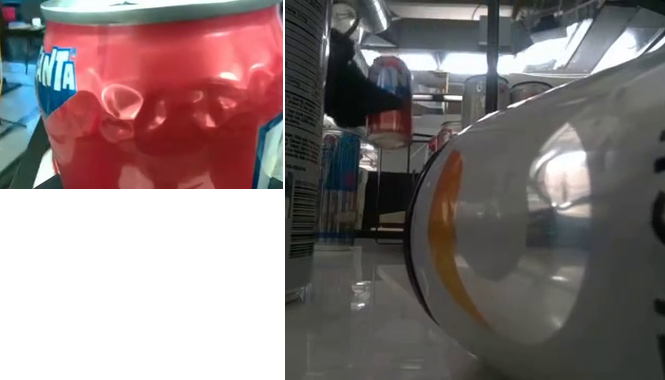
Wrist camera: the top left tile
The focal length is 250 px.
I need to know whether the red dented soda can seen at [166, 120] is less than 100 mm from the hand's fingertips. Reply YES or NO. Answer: YES.
